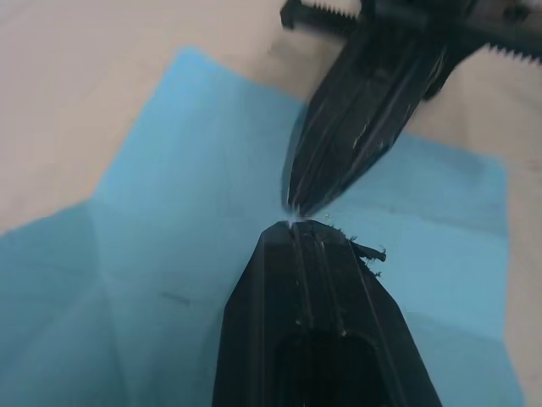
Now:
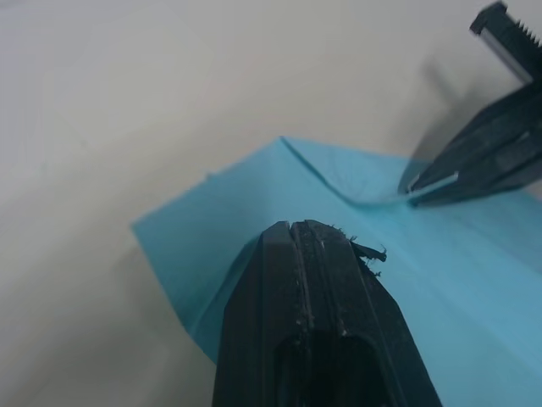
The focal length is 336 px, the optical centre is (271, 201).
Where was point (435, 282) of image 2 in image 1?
hidden
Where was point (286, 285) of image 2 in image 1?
on the gripper
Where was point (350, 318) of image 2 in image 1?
on the gripper
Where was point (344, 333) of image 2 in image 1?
on the gripper
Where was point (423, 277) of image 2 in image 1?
hidden
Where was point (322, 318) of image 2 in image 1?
on the gripper
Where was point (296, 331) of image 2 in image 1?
on the gripper
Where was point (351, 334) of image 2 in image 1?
on the gripper
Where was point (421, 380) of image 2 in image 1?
on the gripper
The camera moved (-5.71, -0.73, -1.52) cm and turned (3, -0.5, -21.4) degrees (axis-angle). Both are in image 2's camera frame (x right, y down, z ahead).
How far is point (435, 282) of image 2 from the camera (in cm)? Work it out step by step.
Same point in image 1: hidden, so can't triangulate
Estimated depth ≈ 11.5 cm
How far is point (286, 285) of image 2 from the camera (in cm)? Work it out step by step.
Same point in image 1: it moves with the camera, so can't triangulate
Estimated depth ≈ 6.3 cm
